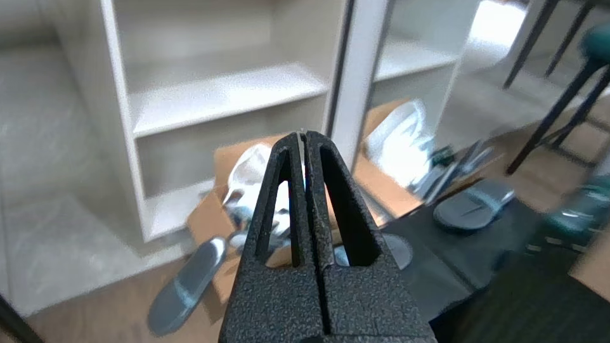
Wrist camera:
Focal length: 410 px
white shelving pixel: column 207, row 88
